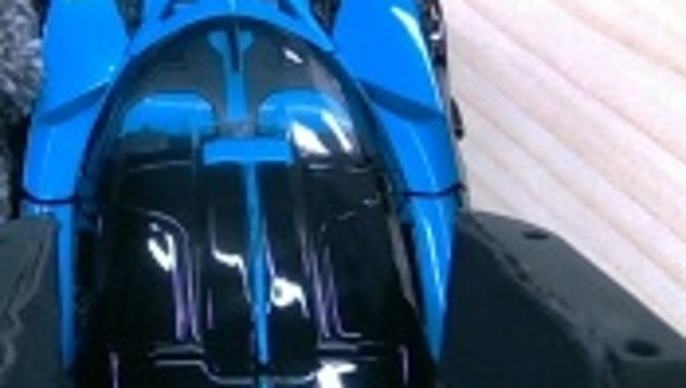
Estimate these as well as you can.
depth of the blue toy car seen at (x=252, y=291) (mm): 86
the spot at pixel (x=29, y=284) distance to camera (mm): 75
depth reading for the spot at pixel (x=531, y=37) (mm): 173
the spot at pixel (x=464, y=99) camera depth (mm): 163
distance from camera to the spot at pixel (x=464, y=209) (mm): 104
d_depth(the spot at pixel (x=401, y=107), the spot at pixel (x=511, y=272)) (mm): 30
camera range to the spot at pixel (x=331, y=1) (mm): 129
true distance the blue toy car seen at (x=252, y=291) to the spot at pixel (x=331, y=1) (mm): 57
